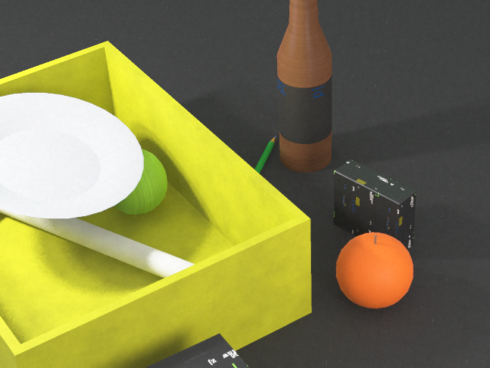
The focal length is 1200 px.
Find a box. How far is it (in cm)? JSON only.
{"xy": [373, 203], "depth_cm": 122.6}
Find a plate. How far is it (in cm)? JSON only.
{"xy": [63, 156], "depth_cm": 127.2}
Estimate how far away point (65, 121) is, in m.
1.309
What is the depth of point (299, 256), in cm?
113.0
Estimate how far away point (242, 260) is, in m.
1.087
